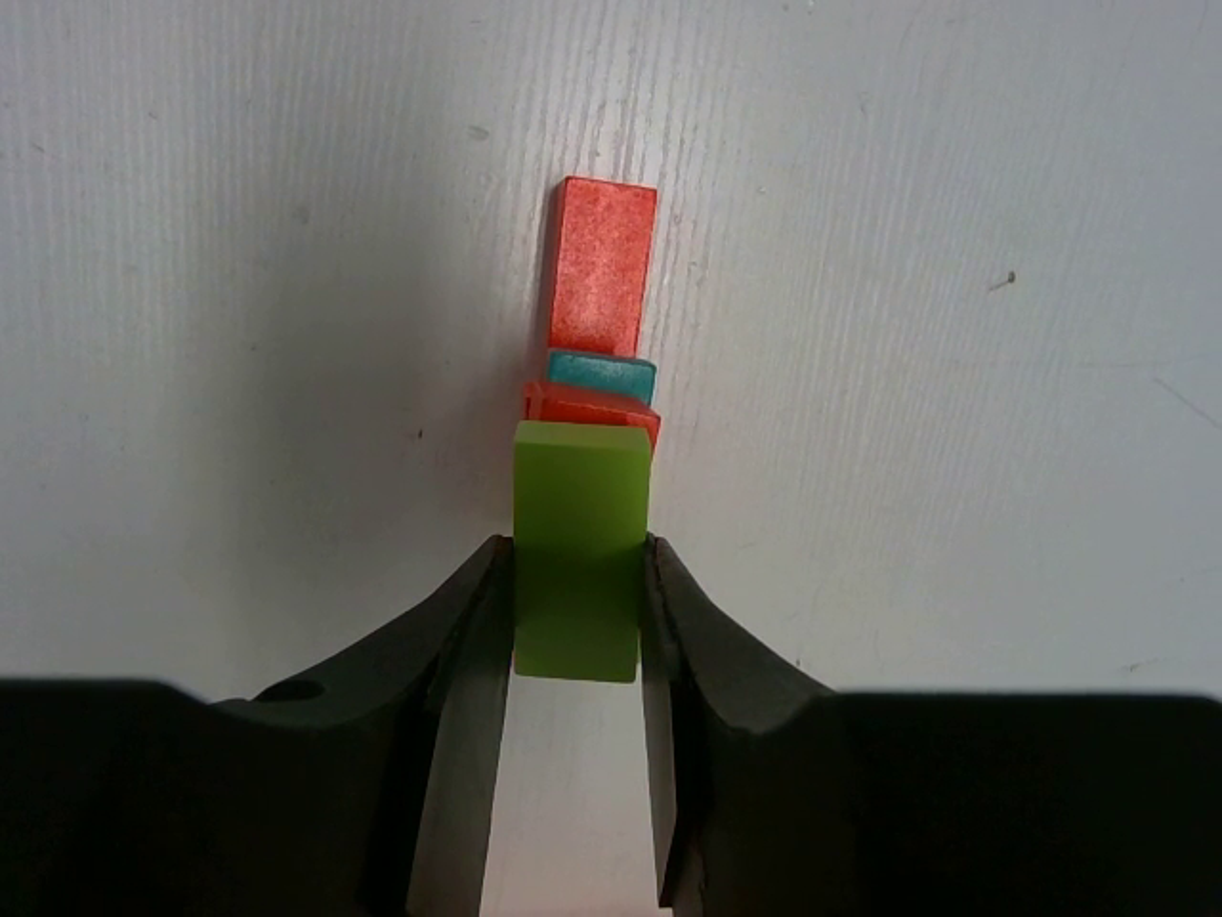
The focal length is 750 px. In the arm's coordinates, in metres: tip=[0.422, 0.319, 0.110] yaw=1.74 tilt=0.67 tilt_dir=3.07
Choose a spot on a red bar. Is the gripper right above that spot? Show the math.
Red bar: at (604, 237)
Going straight down, the gripper lands at: (579, 553)
Error right in the image ≈ 0.017 m
Error up in the image ≈ 0.064 m
Image right, in the arm's axes = (cos(yaw), sin(yaw)) = (cos(1.74), sin(1.74)) = (-0.168, 0.986)
Image up, in the arm's axes = (-sin(yaw), cos(yaw)) = (-0.986, -0.168)
Move = error right × image right + error up × image up = 0.017 × (-0.168, 0.986) + 0.064 × (-0.986, -0.168) = (-0.066, 0.006) m
New position = tip + move = (0.422, 0.319) + (-0.066, 0.006) = (0.356, 0.325) m
Length of the move = √((-0.066)² + 0.006²) = 0.066 m
Lined up (within 0.02 m)? 0.066 ≥ 0.02, so no
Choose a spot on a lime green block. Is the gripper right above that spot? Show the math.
Lime green block: at (579, 472)
Going straight down, the gripper lands at: (579, 553)
Error right in the image ≈ -0.001 m
Error up in the image ≈ 0.018 m
Image right, in the arm's axes = (cos(yaw), sin(yaw)) = (cos(1.74), sin(1.74)) = (-0.168, 0.986)
Image up, in the arm's axes = (-sin(yaw), cos(yaw)) = (-0.986, -0.168)
Move = error right × image right + error up × image up = -0.001 × (-0.168, 0.986) + 0.018 × (-0.986, -0.168) = (-0.018, -0.004) m
New position = tip + move = (0.422, 0.319) + (-0.018, -0.004) = (0.404, 0.315) m
Length of the move = √((-0.018)² + (-0.004)²) = 0.018 m
Lined up (within 0.02 m)? 0.018 < 0.02, so yes
